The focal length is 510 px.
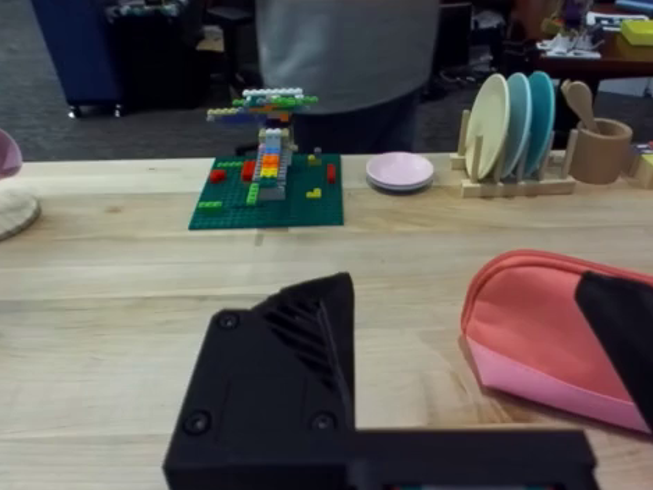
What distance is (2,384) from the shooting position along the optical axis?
1.246 ft

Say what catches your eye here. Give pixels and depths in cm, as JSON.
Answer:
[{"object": "plate rack", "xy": [517, 188], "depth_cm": 55.5}]

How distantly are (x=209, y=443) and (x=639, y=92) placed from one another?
3402 mm

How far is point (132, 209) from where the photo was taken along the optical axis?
572 mm

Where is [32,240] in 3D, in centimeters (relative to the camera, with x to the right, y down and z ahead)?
(-29.8, -0.5, 53.1)

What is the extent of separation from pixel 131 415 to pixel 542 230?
1.336 feet

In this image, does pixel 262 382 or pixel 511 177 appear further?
pixel 511 177

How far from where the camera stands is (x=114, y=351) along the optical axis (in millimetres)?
401

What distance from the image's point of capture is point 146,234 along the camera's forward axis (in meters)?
0.530

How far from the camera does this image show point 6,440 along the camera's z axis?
342 mm

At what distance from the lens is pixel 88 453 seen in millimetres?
331

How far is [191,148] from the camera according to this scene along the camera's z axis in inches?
100.98

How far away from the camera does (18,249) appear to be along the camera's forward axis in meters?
0.519

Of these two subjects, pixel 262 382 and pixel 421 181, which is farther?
pixel 421 181

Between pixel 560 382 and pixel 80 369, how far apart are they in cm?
34.2

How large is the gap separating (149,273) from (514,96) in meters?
0.403

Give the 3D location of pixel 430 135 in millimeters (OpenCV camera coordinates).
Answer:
(587, -613, 2826)
